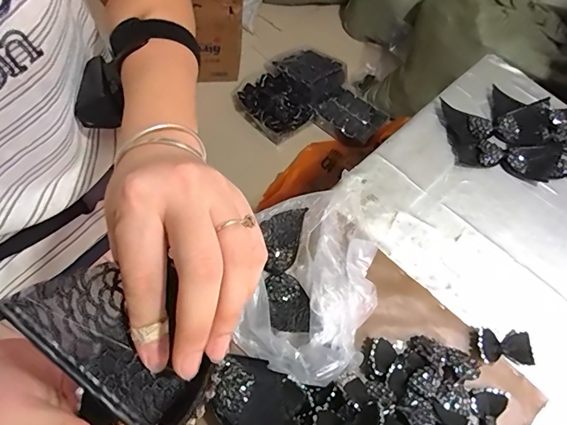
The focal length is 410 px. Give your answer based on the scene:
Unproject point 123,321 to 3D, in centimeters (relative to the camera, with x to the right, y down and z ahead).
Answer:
(-7.9, 5.4, 20.2)

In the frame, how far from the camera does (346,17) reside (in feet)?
5.935

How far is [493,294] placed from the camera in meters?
0.664

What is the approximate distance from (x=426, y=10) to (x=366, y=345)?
133.3 centimetres

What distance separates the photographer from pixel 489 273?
684mm

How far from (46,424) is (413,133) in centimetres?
74.3

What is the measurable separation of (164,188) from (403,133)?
2.258ft

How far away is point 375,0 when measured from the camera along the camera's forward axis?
167.3 centimetres

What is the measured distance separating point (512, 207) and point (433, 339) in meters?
0.294

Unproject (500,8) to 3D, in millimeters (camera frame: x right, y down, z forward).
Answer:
(707, -666, 1334)

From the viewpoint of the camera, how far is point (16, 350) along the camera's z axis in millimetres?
258

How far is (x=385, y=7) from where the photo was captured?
163.8cm

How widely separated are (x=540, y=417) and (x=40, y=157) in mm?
708

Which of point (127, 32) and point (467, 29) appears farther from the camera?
point (467, 29)

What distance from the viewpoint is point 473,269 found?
687 millimetres

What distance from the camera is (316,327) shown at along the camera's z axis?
59.4 centimetres

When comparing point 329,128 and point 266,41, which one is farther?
point 266,41

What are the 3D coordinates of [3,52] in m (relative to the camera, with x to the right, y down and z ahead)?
(-0.154, -0.088, 0.225)

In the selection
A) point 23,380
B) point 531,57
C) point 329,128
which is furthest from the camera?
point 329,128

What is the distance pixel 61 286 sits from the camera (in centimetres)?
19.0

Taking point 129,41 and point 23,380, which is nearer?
point 23,380

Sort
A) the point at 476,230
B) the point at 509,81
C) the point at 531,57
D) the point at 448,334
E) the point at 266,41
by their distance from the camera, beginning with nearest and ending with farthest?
the point at 448,334
the point at 476,230
the point at 509,81
the point at 531,57
the point at 266,41

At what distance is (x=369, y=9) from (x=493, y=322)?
1.459 metres
